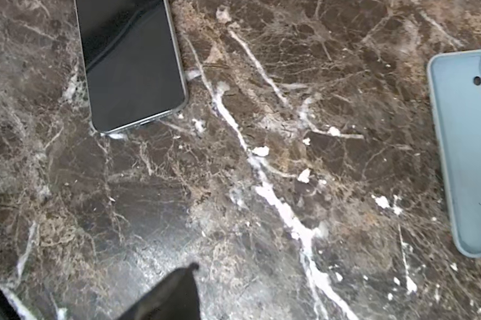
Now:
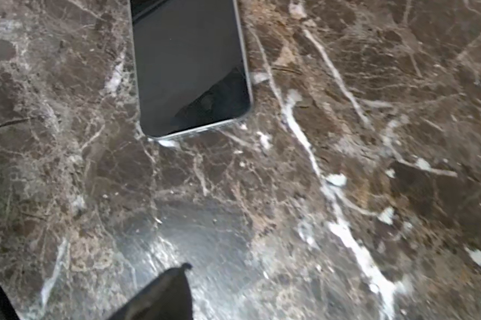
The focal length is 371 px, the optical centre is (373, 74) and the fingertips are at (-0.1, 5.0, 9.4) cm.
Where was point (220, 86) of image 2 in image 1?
[158, 84]
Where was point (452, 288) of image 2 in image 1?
[361, 229]
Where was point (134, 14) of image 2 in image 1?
[83, 34]
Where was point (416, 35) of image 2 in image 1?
[326, 25]
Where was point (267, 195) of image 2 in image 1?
[202, 169]
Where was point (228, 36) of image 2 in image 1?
[164, 43]
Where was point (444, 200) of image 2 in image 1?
[353, 158]
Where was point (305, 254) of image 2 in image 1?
[236, 214]
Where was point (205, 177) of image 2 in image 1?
[150, 160]
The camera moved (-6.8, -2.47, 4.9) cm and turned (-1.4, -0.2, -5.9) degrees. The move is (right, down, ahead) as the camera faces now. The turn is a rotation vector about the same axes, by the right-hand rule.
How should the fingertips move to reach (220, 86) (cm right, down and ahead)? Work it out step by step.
Match in image 1: (158, 84)
Lens distortion: small
With the camera's turn undone = (158, 84) rotated by (1.4, 0.2, 5.9) degrees = (160, 53)
Shift in x = 160 - 220 = -60 px
Pixels from centre = 160 - 373 = -213 px
Depth = (focal length * move right - pixels from centre * move ahead) / shift = (371 * (-6.8) - (-213) * 4.9) / (-60) = (-2522.8 - (-1043.7)) / (-60) = -1479.1 / (-60) = 24.7 cm
Right of the camera = (x - centre x) * depth / focal length = (220 - 373) * 24.7 / 371 = -10.2 cm
Down from the camera = (y - centre y) * depth / focal length = (86 - 74) * 24.7 / 371 = 0.8 cm
From the fingertips = (right, down, depth) - fingertips = (-10.2, 0.8, 24.7) - (-0.1, 5.0, 9.4) = (-10.1, -4.2, 15.3) cm
Between the fingers? no
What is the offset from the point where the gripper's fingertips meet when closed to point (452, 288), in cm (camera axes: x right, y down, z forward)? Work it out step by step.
Match in image 1: (361, 229)
Lens distortion: small
With the camera's turn undone = (361, 229) rotated by (1.4, 0.2, 5.9) degrees = (347, 216)
Shift in x = 347 - 452 = -105 px
Pixels from centre = 347 - 373 = -26 px
Depth = (focal length * move right - pixels from centre * move ahead) / shift = (371 * (-6.8) - (-26) * 4.9) / (-105) = (-2522.8 - (-127.4)) / (-105) = -2395.4 / (-105) = 22.8 cm
Right of the camera ~ 4.9 cm
Down from the camera ~ 12.4 cm
From the fingertips = (right, down, depth) - fingertips = (4.9, 12.4, 22.8) - (-0.1, 5.0, 9.4) = (5.0, 7.4, 13.4) cm
Between the fingers? no
